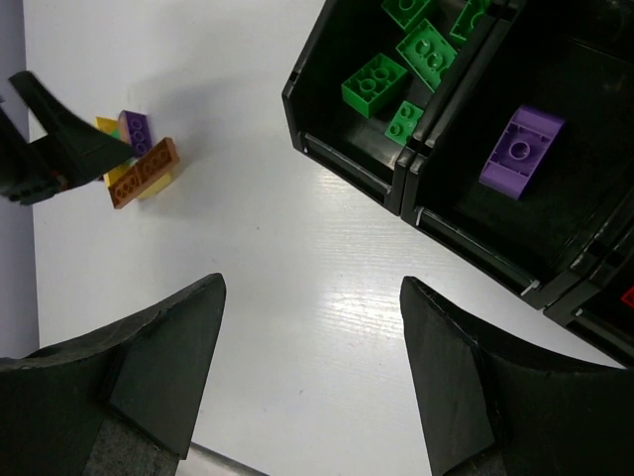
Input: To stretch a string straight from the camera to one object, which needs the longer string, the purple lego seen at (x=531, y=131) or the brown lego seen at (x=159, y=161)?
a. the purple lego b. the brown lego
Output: b.
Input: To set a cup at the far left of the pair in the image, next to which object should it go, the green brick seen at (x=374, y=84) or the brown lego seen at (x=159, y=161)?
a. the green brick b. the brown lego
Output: b.
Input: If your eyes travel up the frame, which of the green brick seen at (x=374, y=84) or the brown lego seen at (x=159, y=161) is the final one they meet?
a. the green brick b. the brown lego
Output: a.
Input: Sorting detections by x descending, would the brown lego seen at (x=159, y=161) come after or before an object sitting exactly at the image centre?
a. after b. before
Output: a.
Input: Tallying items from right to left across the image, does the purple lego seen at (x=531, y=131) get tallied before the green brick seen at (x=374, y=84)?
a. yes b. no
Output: a.
